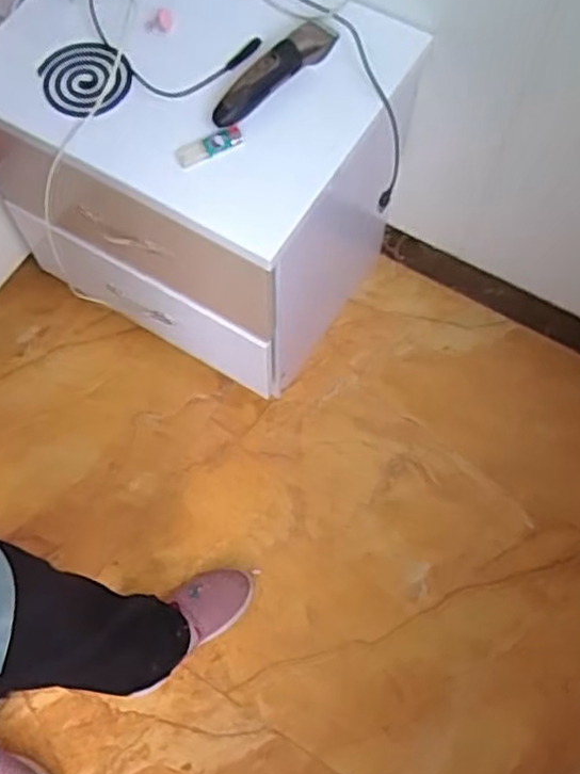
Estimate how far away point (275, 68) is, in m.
0.84
